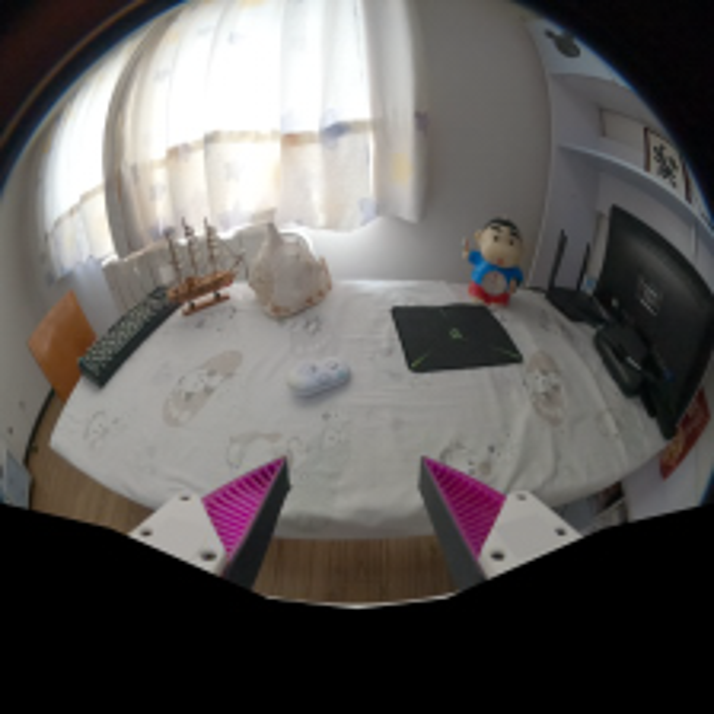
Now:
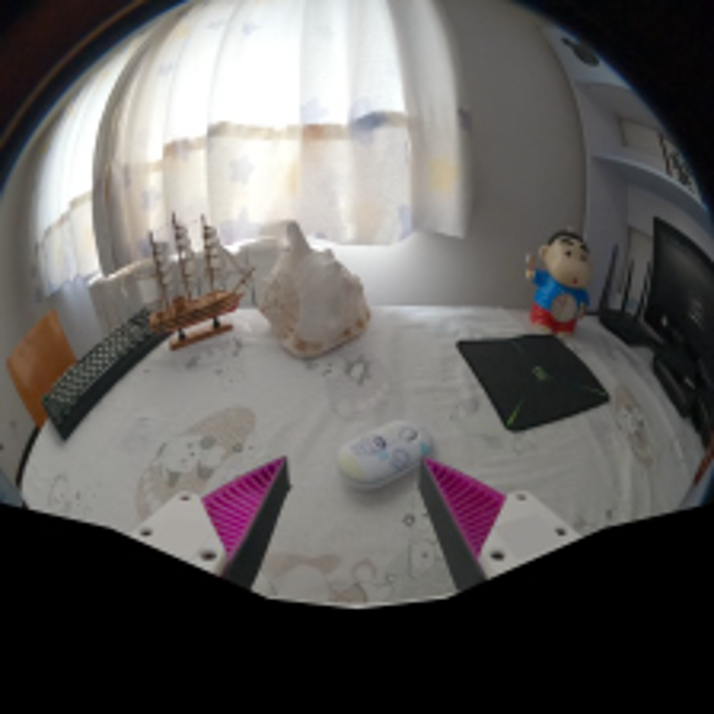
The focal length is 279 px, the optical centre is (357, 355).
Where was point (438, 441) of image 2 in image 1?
[354, 372]
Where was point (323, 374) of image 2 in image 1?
[289, 329]
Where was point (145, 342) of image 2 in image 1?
[163, 311]
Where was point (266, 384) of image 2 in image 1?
[251, 336]
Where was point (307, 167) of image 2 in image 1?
[286, 168]
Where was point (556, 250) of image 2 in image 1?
[487, 235]
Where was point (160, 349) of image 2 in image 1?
[175, 315]
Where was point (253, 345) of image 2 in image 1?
[243, 310]
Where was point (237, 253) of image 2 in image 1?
[233, 237]
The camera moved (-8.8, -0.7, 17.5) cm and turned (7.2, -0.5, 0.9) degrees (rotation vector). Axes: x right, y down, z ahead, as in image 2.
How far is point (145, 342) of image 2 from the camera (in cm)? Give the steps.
In image 1: (163, 311)
Lens distortion: too large to triangulate
Estimated depth ≈ 40.8 cm
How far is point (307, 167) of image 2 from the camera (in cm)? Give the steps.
In image 1: (286, 168)
Lens distortion: too large to triangulate
Estimated depth ≈ 52.6 cm
